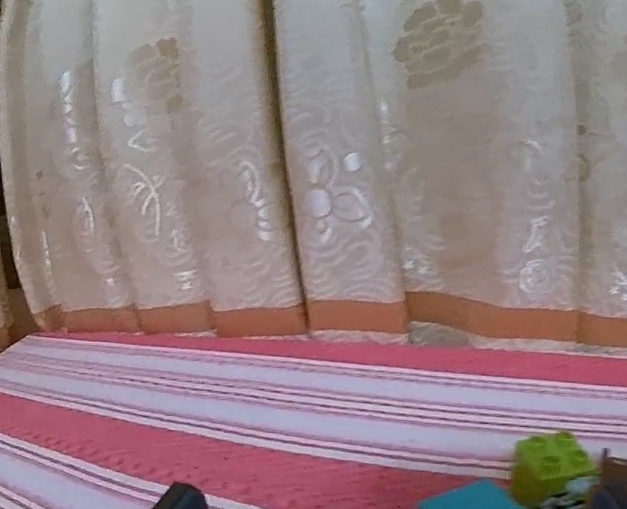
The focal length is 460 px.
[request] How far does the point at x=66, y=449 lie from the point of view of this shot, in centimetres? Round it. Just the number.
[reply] 28
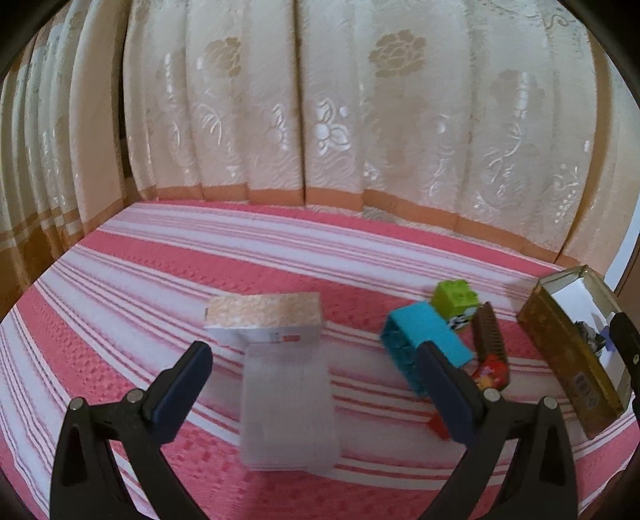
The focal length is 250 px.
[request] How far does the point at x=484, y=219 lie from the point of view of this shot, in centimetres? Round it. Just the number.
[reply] 32
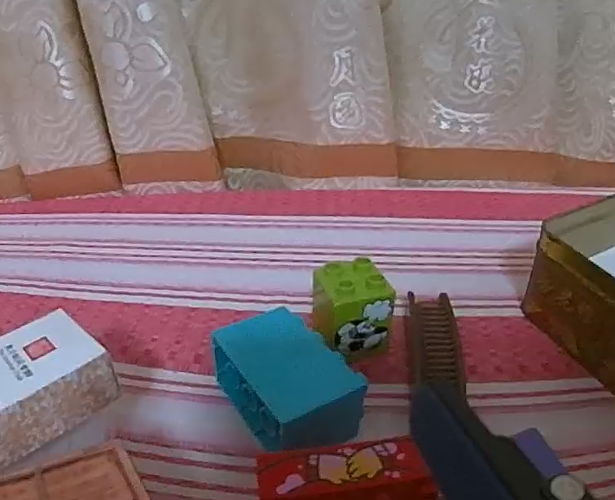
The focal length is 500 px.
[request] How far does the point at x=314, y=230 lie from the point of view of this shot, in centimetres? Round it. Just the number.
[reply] 36
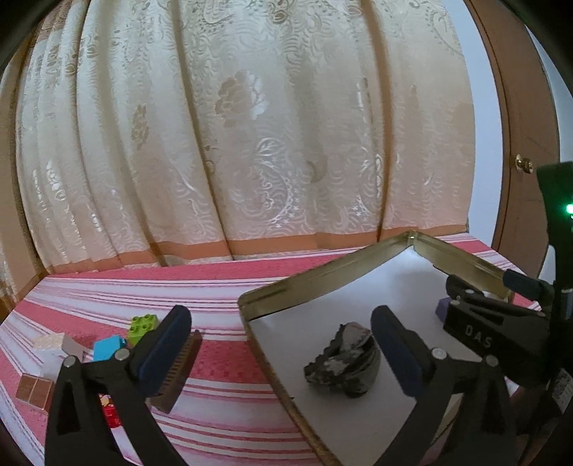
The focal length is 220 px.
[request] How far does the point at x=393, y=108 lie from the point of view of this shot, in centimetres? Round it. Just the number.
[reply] 25
